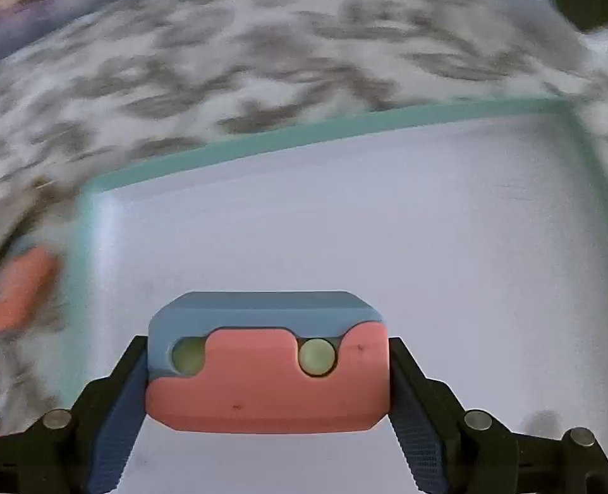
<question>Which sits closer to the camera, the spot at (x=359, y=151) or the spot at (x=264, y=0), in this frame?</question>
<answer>the spot at (x=359, y=151)</answer>
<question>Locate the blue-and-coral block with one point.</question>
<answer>(x=264, y=361)</answer>
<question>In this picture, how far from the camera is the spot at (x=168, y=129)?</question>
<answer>roughly 9.7 inches</answer>
